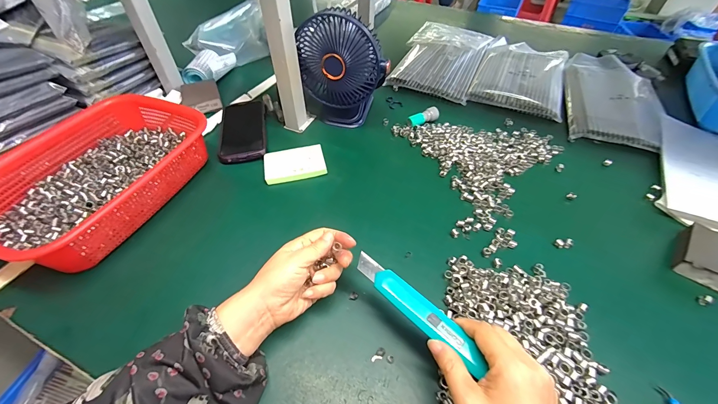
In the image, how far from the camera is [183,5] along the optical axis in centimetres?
138.3

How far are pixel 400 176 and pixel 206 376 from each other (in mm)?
365

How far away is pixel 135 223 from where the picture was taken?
16.15 inches

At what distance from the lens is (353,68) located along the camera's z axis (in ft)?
1.71

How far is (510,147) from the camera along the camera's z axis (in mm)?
543

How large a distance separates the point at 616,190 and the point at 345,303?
0.47m

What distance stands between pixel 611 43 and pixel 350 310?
1.08 m

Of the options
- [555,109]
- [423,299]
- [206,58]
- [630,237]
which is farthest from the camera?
[206,58]

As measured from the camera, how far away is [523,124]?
23.24 inches

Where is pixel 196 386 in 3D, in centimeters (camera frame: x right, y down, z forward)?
(-13.6, 15.4, 25.6)

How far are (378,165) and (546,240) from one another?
0.28m

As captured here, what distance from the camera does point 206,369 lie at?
0.25 meters

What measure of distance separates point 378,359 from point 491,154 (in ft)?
1.25

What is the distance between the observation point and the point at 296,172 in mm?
488

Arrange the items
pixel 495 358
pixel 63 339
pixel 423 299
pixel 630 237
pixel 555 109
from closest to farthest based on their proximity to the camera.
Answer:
pixel 495 358, pixel 423 299, pixel 63 339, pixel 630 237, pixel 555 109

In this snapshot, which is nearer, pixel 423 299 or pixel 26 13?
pixel 423 299

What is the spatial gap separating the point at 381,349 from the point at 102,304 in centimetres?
31.8

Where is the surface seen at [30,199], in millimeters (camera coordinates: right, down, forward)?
(-449, -3, 419)

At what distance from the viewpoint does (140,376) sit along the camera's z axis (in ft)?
0.82

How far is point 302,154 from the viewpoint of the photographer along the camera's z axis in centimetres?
50.9

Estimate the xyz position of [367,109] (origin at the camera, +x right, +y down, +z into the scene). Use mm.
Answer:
(16, -185, 617)

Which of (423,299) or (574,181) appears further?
(574,181)

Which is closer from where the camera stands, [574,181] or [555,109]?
[574,181]
